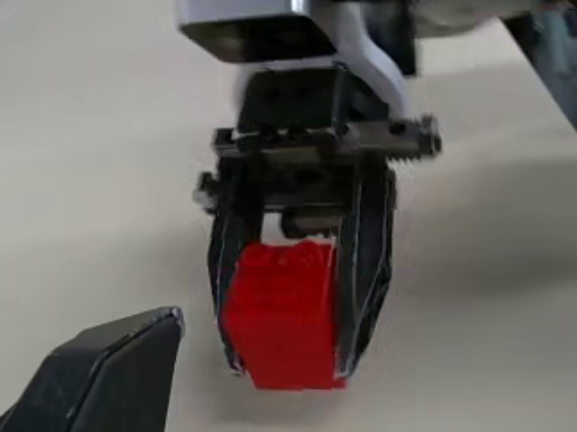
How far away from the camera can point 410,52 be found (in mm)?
273

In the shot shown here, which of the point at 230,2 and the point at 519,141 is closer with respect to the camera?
the point at 230,2

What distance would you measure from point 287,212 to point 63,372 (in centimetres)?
19.0

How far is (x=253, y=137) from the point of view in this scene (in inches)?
9.31

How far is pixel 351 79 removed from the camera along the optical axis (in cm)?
23.8

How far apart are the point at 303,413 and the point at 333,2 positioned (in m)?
0.134

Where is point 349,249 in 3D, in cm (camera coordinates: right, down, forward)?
(2.0, 1.1, 22.1)

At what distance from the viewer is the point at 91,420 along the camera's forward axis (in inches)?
2.78

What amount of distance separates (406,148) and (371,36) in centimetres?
5.3

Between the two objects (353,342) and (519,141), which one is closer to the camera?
(353,342)

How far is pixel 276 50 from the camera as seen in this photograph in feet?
0.776

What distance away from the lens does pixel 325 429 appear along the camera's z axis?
0.230 m

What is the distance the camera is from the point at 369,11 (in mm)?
254

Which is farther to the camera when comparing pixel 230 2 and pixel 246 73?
pixel 246 73

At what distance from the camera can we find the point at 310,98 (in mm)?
232

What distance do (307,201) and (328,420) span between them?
0.077 m

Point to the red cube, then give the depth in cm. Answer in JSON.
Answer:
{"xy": [284, 313], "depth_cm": 20.7}

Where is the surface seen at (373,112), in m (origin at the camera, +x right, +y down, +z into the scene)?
(0.029, -0.035, 0.244)
